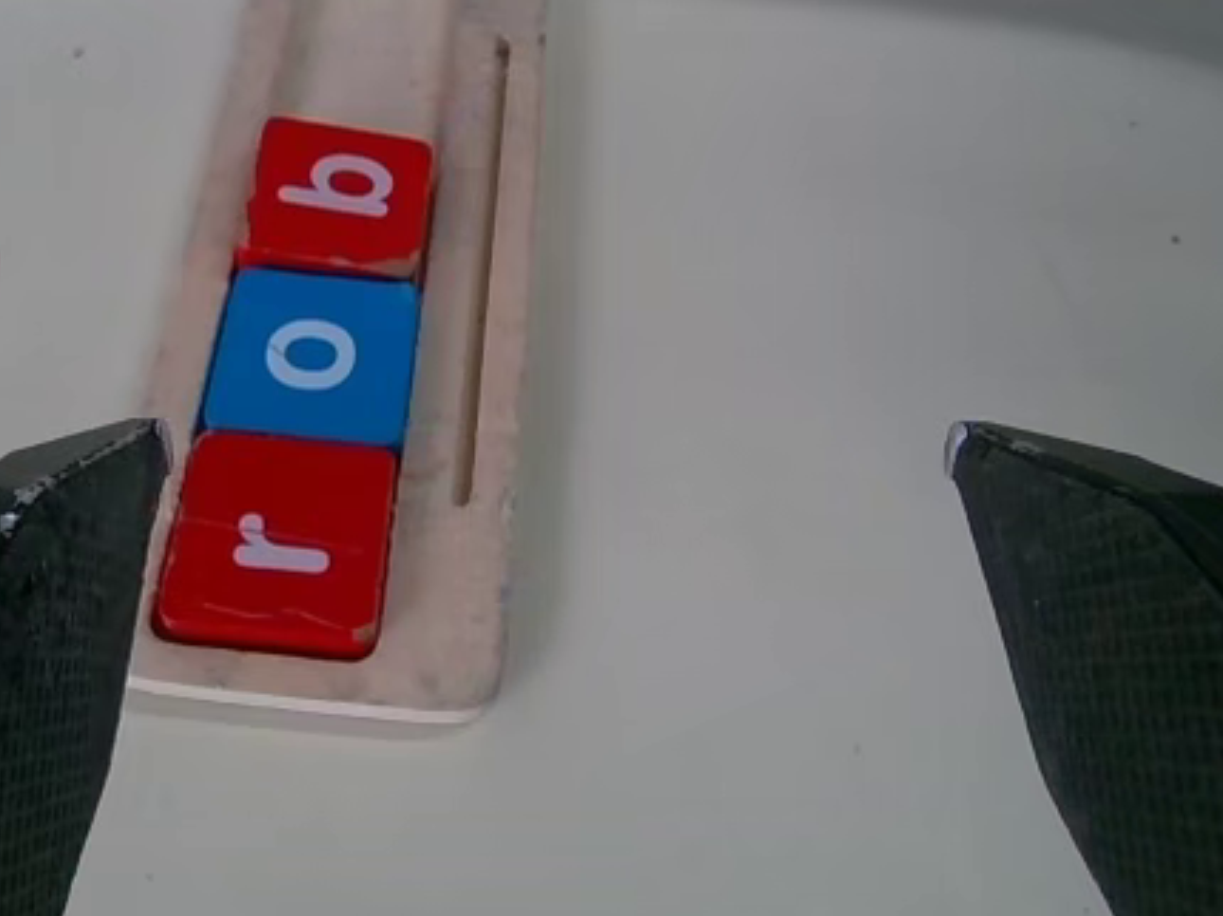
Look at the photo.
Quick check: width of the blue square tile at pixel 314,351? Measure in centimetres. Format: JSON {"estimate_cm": 3}
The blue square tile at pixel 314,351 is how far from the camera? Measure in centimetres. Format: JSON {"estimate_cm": 18}
